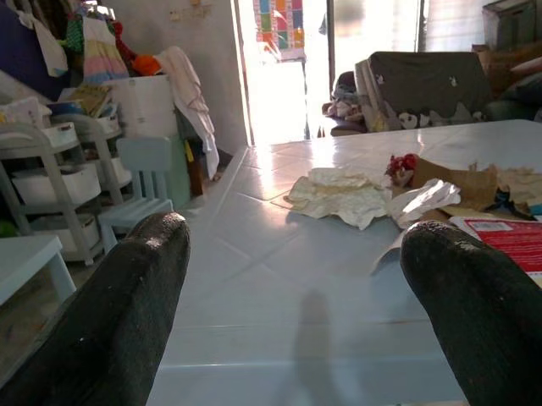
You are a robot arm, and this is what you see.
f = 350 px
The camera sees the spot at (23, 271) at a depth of 38 in.
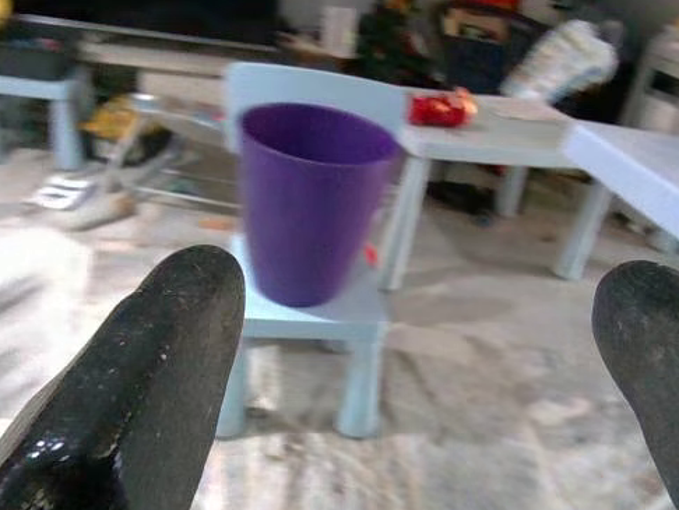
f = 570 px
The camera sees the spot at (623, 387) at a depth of 4 in.
